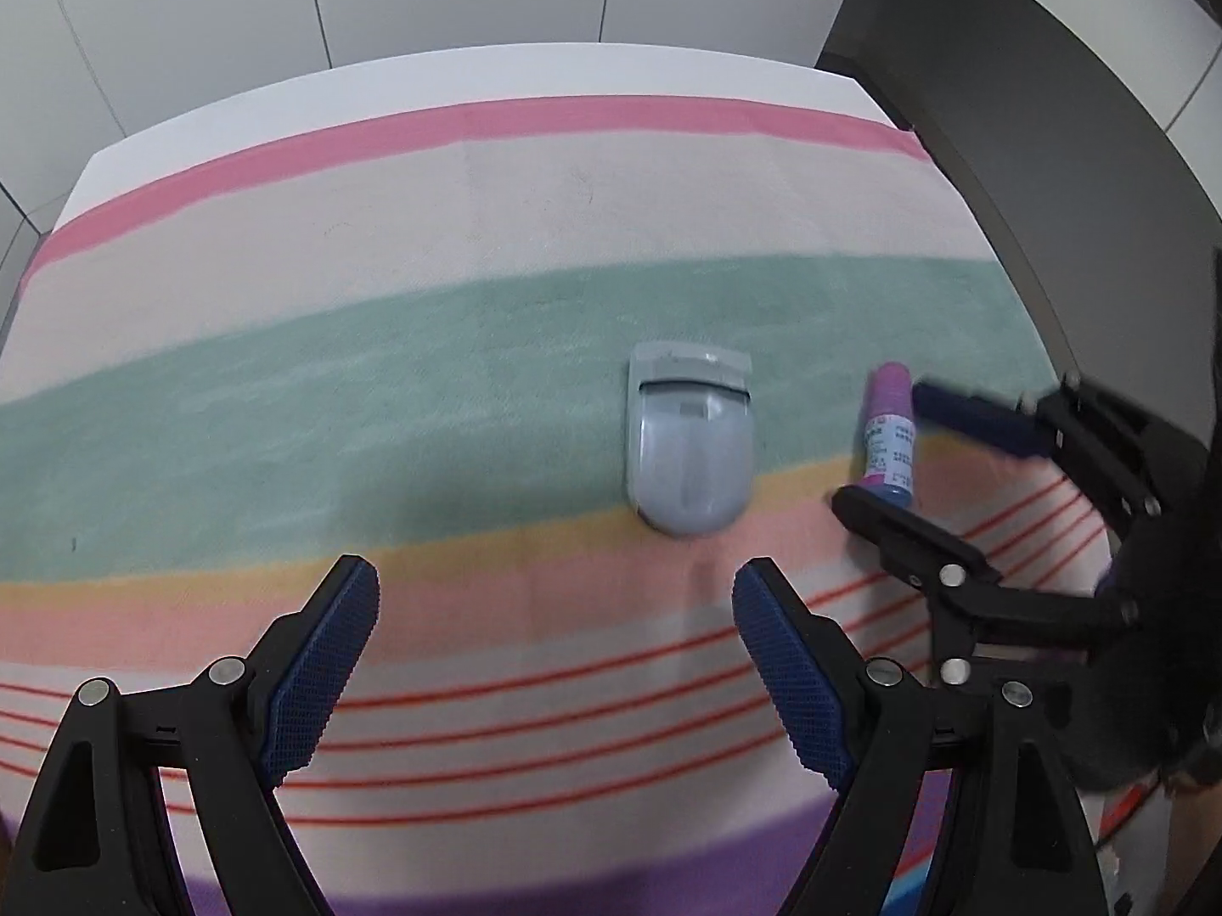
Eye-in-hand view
Distance of the grey-blue case from the lens, in centimeters? Number only.

14.1

Let me know the length of the grey-blue case. Report lengths in centimeters. Number only.

5.6

Please compute the straight-line distance between the grey-blue case near (688, 446) and the striped worktop near (234, 378). Report lengths in centimeters. Number only.

15.0

